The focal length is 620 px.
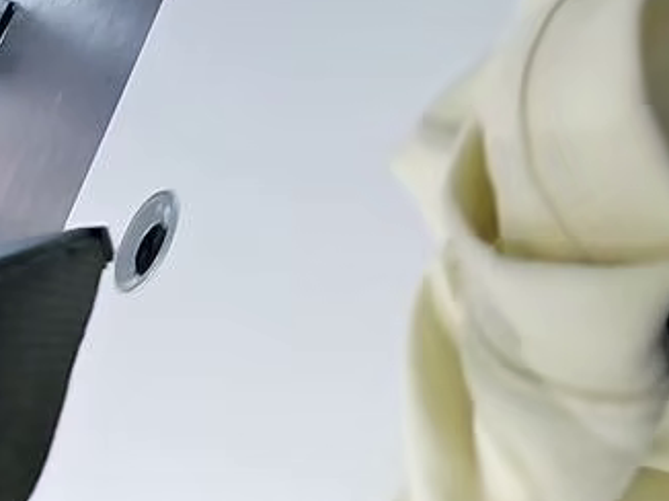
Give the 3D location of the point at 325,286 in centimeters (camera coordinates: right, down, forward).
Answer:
(-0.3, 1.4, 24.1)

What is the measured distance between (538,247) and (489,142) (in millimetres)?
17

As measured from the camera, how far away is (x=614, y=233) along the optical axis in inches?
3.03

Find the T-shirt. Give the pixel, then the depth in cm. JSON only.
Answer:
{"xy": [587, 325], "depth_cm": 8.4}

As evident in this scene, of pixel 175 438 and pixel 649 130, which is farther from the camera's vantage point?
pixel 175 438

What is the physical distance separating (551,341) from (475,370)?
1.7 cm

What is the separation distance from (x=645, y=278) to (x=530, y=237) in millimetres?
18

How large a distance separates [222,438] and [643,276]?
0.700 feet

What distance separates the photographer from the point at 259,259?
291 mm

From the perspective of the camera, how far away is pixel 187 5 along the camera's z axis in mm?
544

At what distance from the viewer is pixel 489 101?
9.0 cm

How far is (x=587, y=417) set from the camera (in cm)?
9.2

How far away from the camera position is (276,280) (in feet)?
0.892

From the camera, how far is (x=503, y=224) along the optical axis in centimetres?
8.8

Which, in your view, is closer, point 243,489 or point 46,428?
point 46,428

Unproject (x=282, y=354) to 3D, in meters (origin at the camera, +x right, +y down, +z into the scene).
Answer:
(-0.020, 0.040, 0.246)

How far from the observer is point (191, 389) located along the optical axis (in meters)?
0.290

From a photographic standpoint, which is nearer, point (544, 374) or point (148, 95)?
point (544, 374)
